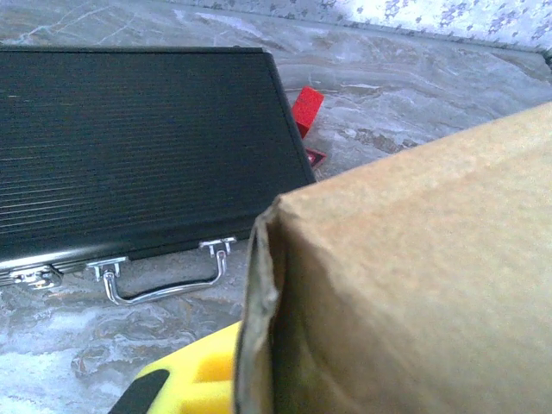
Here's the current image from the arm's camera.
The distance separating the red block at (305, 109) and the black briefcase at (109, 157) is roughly 22.9 cm.
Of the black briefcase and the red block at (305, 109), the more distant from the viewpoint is the red block.
